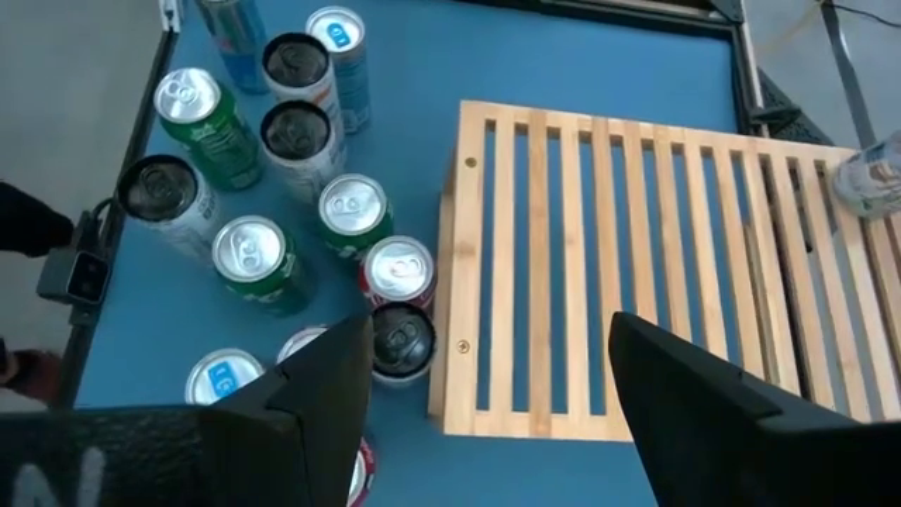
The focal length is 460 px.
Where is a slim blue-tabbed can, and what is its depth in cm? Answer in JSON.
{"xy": [248, 37], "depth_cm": 44.9}
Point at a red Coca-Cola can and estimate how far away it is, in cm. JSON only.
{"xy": [399, 262], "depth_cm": 36.7}
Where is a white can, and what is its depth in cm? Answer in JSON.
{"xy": [301, 149], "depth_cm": 35.3}
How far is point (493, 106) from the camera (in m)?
0.366
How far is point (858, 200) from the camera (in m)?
0.368
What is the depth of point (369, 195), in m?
0.379
